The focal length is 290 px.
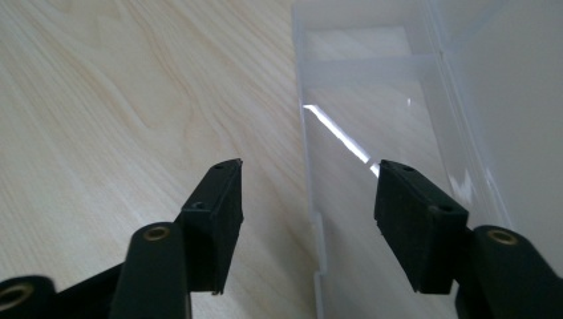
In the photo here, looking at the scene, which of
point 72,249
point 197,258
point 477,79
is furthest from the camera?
point 477,79

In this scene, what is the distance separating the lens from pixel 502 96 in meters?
0.155

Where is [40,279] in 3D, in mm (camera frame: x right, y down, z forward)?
(-44, 22, 53)

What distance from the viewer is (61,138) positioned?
6.09 inches

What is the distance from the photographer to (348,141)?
149 mm

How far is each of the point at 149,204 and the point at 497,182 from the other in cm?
16.8

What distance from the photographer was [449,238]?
0.225 feet

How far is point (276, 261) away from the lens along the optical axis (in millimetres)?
128

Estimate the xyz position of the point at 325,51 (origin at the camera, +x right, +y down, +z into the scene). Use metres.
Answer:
(0.027, -0.064, 0.171)

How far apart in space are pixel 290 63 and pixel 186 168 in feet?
0.275

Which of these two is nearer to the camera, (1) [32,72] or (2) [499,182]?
(2) [499,182]

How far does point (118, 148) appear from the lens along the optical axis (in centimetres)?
15.1

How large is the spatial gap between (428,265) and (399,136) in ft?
0.292

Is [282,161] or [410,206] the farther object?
[282,161]

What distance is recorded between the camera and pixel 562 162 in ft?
0.459

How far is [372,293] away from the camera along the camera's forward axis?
0.122 metres
